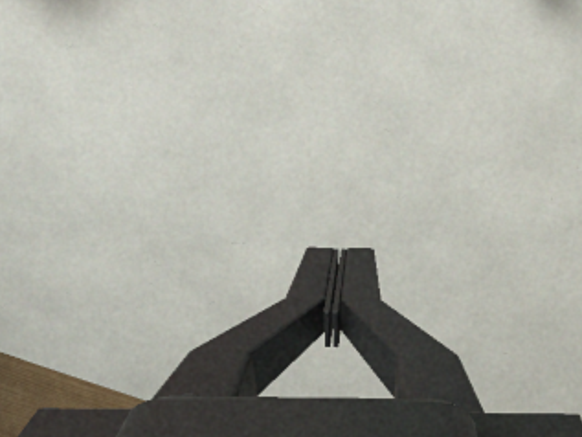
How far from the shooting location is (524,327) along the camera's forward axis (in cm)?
37.2

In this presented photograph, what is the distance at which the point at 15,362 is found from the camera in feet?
5.101

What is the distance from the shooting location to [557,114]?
0.886ft

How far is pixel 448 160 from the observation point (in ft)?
0.997

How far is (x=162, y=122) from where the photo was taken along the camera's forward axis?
330mm

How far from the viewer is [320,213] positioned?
34.7cm

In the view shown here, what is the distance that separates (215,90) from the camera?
1.017 ft

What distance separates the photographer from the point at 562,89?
0.854ft

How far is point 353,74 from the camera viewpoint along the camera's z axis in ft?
0.933
